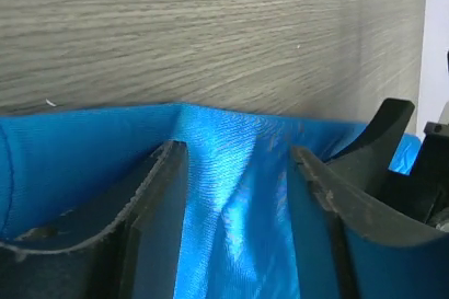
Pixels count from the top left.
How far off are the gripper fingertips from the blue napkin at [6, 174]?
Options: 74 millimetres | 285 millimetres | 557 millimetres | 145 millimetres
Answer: 74 millimetres
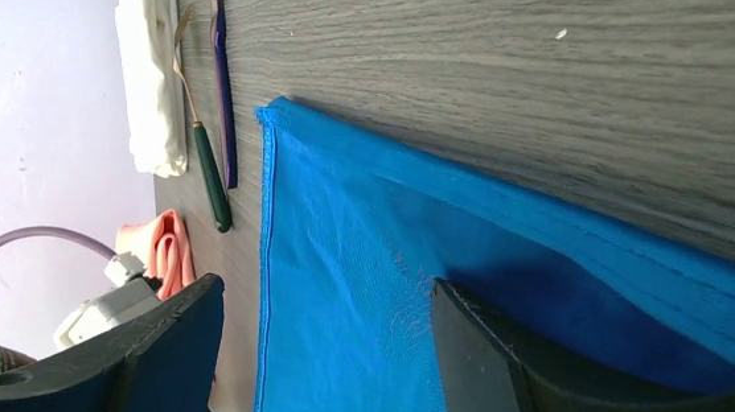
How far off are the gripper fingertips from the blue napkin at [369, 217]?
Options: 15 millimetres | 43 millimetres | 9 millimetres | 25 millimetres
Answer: 43 millimetres
